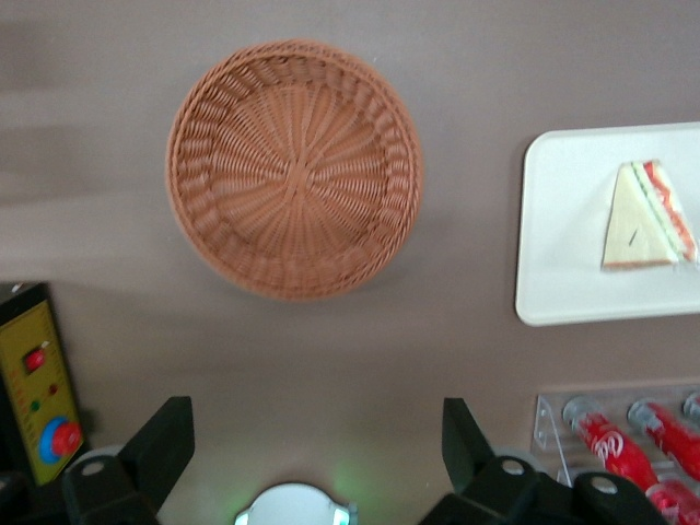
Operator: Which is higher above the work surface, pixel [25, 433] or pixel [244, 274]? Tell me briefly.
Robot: It's pixel [25, 433].
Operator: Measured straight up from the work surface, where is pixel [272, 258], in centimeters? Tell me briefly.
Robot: Its height is 1.7 cm.
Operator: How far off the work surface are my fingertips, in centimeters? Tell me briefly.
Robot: I'd estimate 40.9 cm.
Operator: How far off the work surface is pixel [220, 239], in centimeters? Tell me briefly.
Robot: Its height is 2.9 cm.
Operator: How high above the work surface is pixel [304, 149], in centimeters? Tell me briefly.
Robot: It's 1.5 cm up.
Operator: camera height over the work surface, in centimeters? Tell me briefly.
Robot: It's 54.9 cm up.
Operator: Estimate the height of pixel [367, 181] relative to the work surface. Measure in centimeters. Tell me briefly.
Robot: Its height is 1.7 cm.
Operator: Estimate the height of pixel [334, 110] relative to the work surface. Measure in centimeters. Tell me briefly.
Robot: It's 1.6 cm up.
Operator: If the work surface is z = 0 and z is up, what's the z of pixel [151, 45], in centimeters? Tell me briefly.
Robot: Its height is 0.0 cm.
